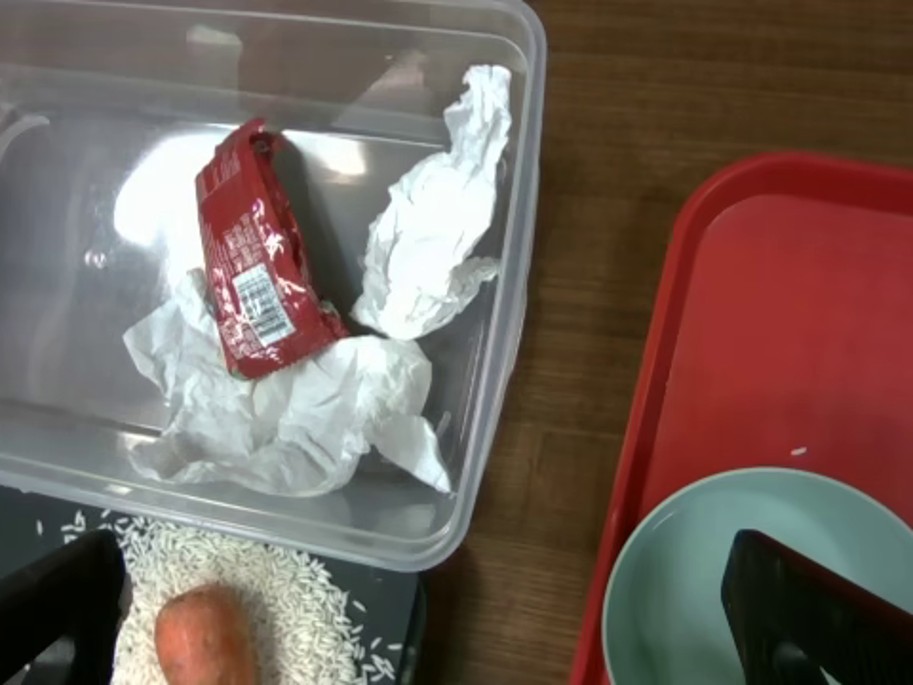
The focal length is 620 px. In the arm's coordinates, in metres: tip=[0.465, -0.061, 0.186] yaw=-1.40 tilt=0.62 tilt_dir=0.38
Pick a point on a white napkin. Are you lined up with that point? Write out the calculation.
White napkin: at (419, 276)
Going straight down, the gripper lands at: (469, 503)
Offset right in the picture ≈ -0.025 m
Offset up in the picture ≈ 0.084 m
Picture right, in the arm's axes = (cos(yaw), sin(yaw)) = (cos(-1.40), sin(-1.40)) = (0.170, -0.985)
Picture up, in the arm's axes = (-sin(yaw), cos(yaw)) = (0.985, 0.170)
Move = offset right * picture right + offset up * picture up = -0.025 * (0.170, -0.985) + 0.084 * (0.985, 0.170) = (0.078, 0.039) m
New position = tip + move = (0.465, -0.061) + (0.078, 0.039) = (0.543, -0.022) m
Distance to move = sqrt(0.078^2 + 0.039^2) = 0.087 m
Lined up (within 0.02 m)? 0.087 >= 0.02, so no
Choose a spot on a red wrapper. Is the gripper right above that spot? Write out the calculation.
Red wrapper: at (274, 320)
Going straight down, the gripper lands at: (469, 503)
Offset right in the picture ≈ -0.088 m
Offset up in the picture ≈ 0.068 m
Picture right, in the arm's axes = (cos(yaw), sin(yaw)) = (cos(-1.40), sin(-1.40)) = (0.170, -0.985)
Picture up, in the arm's axes = (-sin(yaw), cos(yaw)) = (0.985, 0.170)
Move = offset right * picture right + offset up * picture up = -0.088 * (0.170, -0.985) + 0.068 * (0.985, 0.170) = (0.052, 0.098) m
New position = tip + move = (0.465, -0.061) + (0.052, 0.098) = (0.517, 0.037) m
Distance to move = sqrt(0.052^2 + 0.098^2) = 0.111 m
Lined up (within 0.02 m)? 0.111 >= 0.02, so no
